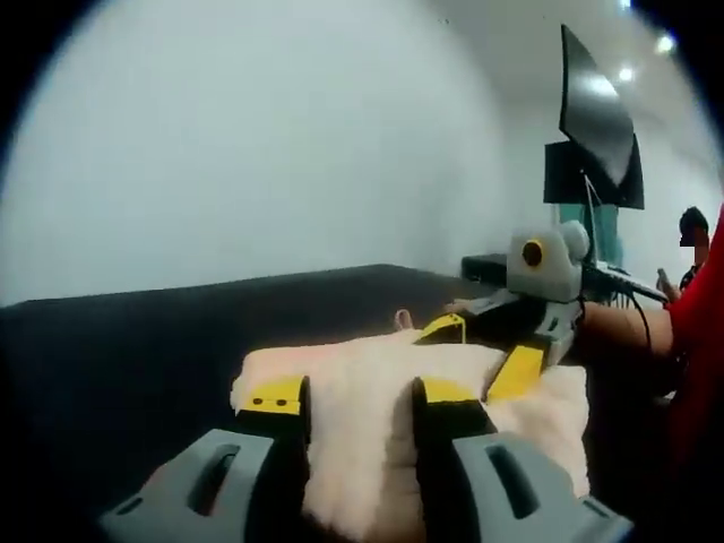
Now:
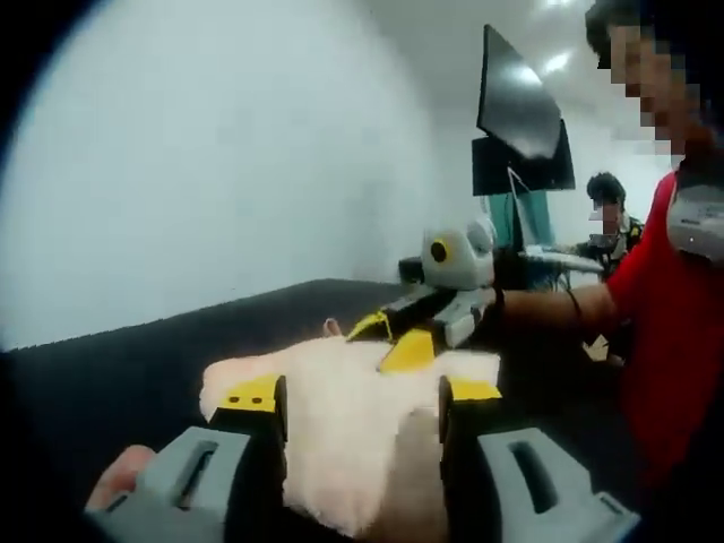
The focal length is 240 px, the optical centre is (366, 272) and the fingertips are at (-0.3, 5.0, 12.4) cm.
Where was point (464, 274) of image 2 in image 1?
[559, 284]
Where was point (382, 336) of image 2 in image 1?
[454, 340]
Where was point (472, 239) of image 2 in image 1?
[568, 246]
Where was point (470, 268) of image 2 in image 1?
[566, 279]
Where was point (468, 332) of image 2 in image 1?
[567, 348]
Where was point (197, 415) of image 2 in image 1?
[227, 405]
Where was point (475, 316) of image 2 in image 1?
[573, 332]
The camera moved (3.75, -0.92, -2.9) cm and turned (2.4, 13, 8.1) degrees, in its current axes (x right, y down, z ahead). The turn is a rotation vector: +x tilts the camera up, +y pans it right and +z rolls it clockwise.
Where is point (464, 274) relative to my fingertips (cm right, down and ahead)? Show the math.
Match in image 1: (559, 284)
Lens distortion: too large to triangulate
Depth by eye ≈ 23.3 cm
Right of the camera ≈ 10.1 cm
Down from the camera ≈ 0.2 cm
From the fingertips = (right, down, depth) − fingertips = (10.1, 0.2, 23.3) − (-0.3, 5.0, 12.4) = (10.4, -4.8, 10.9) cm
Between the fingers? no
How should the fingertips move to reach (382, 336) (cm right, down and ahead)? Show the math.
Match in image 1: (454, 340)
Lens distortion: too large to triangulate
Depth by eye ≈ 24.6 cm
Right of the camera ≈ 1.7 cm
Down from the camera ≈ 6.8 cm
From the fingertips = (right, down, depth) − fingertips = (1.7, 6.8, 24.6) − (-0.3, 5.0, 12.4) = (2.0, 1.8, 12.2) cm
Between the fingers? no
